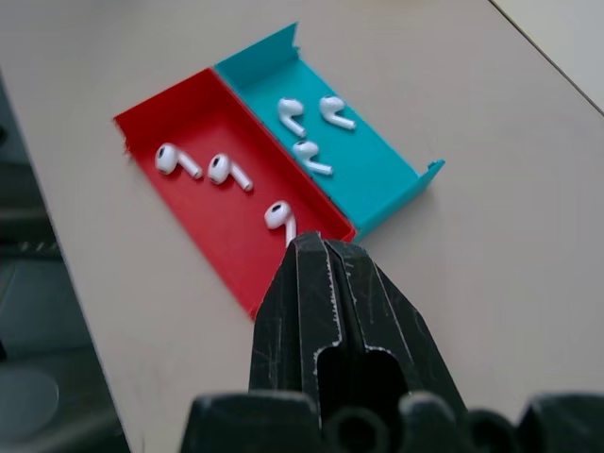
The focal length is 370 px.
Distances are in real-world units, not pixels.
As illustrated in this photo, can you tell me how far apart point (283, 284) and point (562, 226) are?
247 mm

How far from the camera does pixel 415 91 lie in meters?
0.284

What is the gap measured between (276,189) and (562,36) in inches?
10.88

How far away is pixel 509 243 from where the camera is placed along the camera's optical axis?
0.239m

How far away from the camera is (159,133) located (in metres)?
0.257

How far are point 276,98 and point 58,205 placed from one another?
16.7 centimetres

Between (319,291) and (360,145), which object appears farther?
(360,145)

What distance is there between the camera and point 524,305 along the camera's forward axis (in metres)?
0.224

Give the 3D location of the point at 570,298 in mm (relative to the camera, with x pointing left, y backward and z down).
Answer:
(-168, -225, 45)

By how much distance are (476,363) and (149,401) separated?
18.5 cm

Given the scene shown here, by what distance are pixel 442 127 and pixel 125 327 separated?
252 millimetres

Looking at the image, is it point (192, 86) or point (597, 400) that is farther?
point (192, 86)

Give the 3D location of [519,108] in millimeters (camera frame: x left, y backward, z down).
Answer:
(-169, -279, -89)

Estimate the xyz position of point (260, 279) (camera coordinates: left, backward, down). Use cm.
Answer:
(2.2, -22.4, 3.3)

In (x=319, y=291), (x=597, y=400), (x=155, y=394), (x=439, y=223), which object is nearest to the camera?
(x=597, y=400)

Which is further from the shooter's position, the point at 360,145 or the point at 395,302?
the point at 360,145

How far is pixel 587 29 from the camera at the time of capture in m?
0.309

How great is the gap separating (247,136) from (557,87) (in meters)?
0.244

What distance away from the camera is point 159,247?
234mm

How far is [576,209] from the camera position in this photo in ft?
0.813

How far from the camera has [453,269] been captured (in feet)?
0.761

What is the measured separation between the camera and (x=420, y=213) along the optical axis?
24.7 cm

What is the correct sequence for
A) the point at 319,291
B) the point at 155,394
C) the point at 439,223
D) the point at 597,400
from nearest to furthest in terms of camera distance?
the point at 597,400, the point at 319,291, the point at 155,394, the point at 439,223
